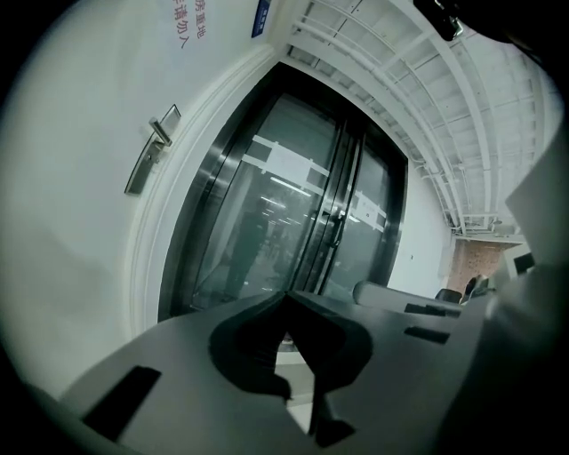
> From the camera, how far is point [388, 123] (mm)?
The camera is 1190 mm from point [388, 123].
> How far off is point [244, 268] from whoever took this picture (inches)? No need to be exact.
Point [244, 268] sits about 35 in away.
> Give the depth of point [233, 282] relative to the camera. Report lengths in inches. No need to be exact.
The camera is 34 in from point [233, 282].
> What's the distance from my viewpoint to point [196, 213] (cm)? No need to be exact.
Somewhere near 72 cm.
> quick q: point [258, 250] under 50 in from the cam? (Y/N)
Y
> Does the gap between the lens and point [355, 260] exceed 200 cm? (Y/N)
N
